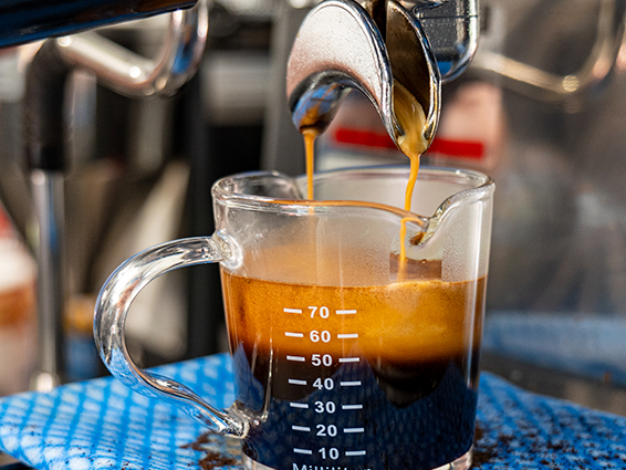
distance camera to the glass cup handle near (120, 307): 309 mm.
